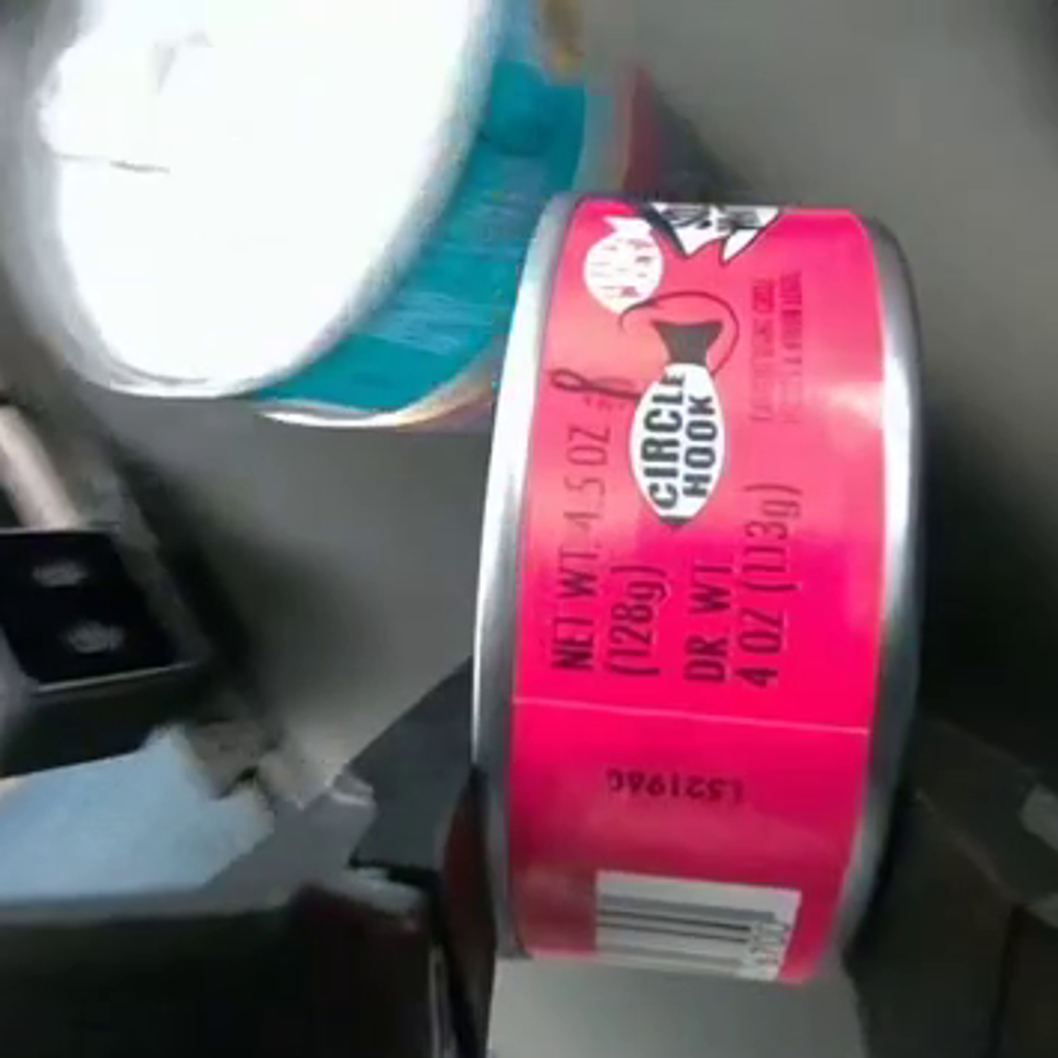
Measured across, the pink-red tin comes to 3.3 centimetres.
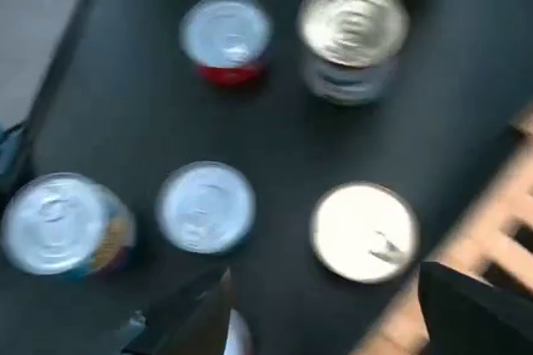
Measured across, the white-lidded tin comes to 8.9 centimetres.
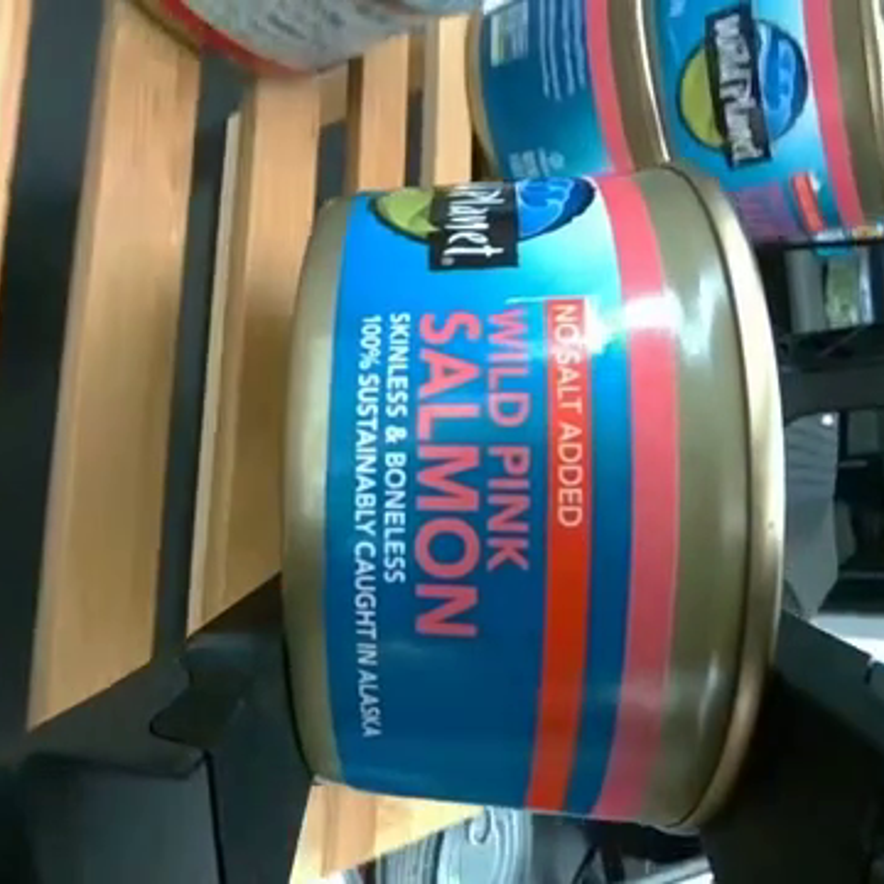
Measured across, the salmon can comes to 4.5 centimetres.
